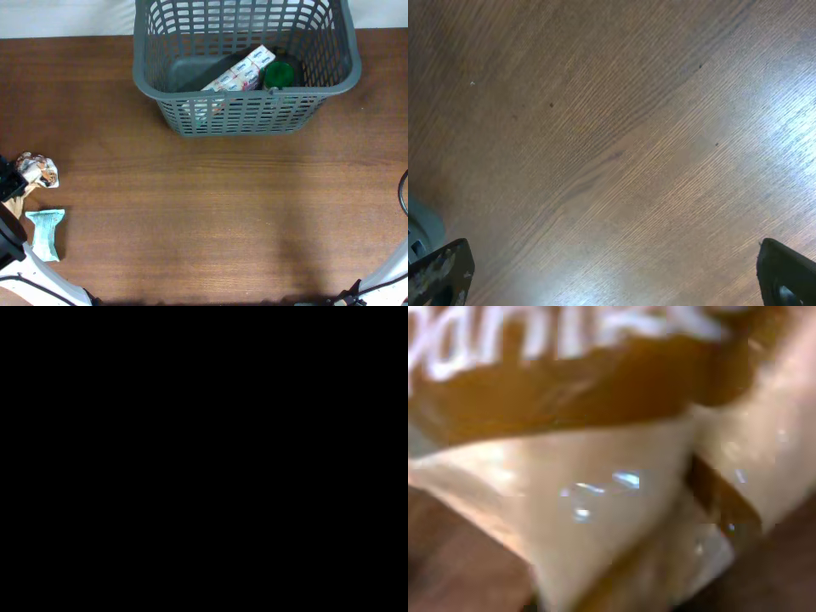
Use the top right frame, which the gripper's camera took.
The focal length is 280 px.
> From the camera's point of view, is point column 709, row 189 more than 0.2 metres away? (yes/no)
Yes.
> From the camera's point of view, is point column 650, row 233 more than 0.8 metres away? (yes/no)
No.
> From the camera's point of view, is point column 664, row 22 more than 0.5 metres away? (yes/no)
No.
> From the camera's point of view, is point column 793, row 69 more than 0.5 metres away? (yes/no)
No.
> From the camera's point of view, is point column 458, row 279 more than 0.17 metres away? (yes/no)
No.
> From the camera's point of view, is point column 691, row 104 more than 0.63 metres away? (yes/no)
No.
